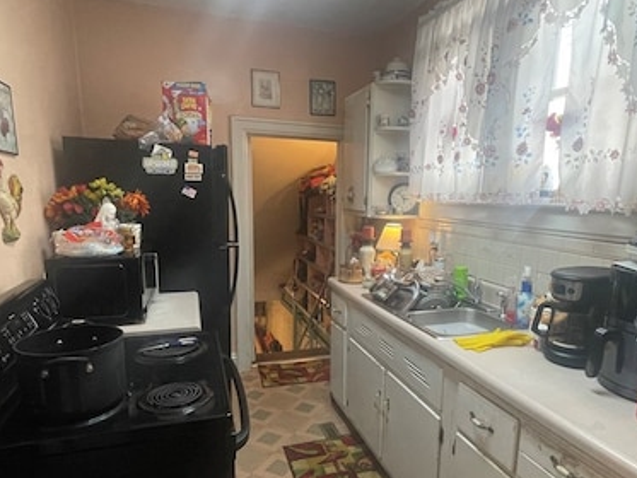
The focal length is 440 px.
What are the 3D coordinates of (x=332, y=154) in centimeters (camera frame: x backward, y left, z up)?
(-532, -19, 98)

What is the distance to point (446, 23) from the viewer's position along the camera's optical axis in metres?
2.34

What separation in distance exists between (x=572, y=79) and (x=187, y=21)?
249cm

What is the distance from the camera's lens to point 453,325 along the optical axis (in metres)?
2.05

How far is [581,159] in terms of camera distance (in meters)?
1.50

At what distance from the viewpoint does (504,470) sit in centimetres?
119

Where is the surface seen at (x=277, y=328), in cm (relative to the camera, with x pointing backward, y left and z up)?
(-603, 54, -128)

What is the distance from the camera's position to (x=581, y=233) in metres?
1.61

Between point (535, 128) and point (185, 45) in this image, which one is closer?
point (535, 128)

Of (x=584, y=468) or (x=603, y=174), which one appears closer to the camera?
(x=584, y=468)

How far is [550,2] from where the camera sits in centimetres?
166

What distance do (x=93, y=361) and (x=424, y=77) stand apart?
2.24 meters

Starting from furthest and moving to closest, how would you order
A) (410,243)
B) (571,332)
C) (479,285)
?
(410,243) → (479,285) → (571,332)

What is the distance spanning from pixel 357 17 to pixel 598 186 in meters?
2.19

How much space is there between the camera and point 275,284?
591cm

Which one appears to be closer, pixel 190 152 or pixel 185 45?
pixel 190 152

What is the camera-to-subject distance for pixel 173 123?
7.89 ft

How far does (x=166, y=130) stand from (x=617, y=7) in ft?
6.58

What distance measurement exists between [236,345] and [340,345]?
1.05 meters

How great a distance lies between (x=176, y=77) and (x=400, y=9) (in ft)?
5.05

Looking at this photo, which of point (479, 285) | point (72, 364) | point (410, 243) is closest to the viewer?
point (72, 364)

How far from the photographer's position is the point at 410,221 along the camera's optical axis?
2910 millimetres

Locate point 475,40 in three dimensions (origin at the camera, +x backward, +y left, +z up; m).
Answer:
(-2.10, -0.76, 0.93)
